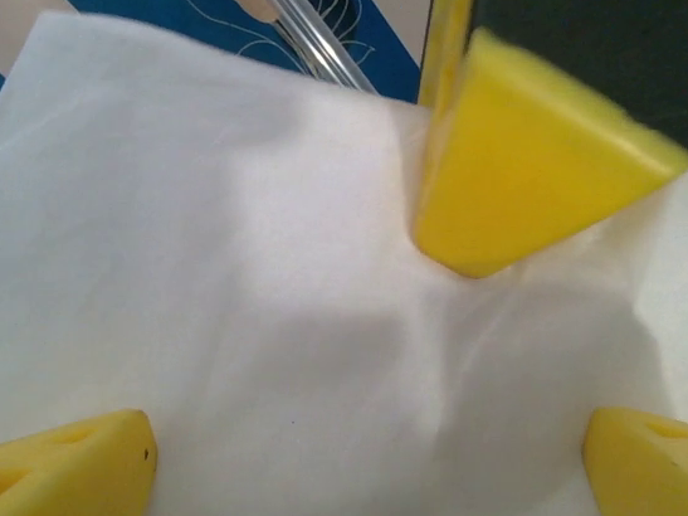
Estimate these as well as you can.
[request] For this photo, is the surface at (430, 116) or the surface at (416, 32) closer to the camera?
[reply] The surface at (430, 116) is nearer the lens.
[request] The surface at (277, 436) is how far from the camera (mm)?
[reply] Approximately 95 mm.
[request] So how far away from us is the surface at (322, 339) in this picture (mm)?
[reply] Approximately 97 mm.
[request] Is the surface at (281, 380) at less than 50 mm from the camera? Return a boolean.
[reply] False
